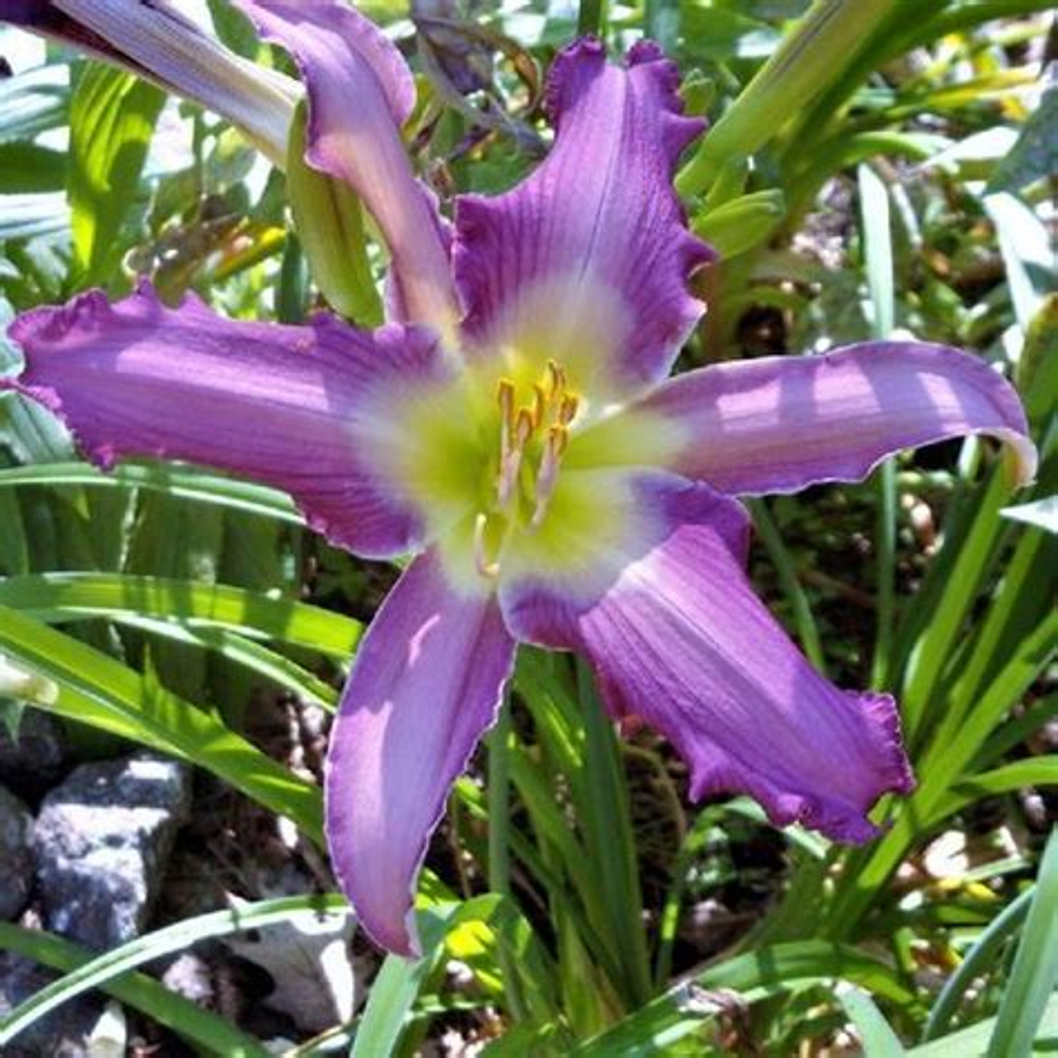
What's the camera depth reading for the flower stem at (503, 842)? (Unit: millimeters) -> Approximately 586 mm.
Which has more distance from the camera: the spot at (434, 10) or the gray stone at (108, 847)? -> I think the gray stone at (108, 847).
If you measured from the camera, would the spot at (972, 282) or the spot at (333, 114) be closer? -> Going with the spot at (333, 114).
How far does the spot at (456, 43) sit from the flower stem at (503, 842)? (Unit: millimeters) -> Estimated: 164 mm.
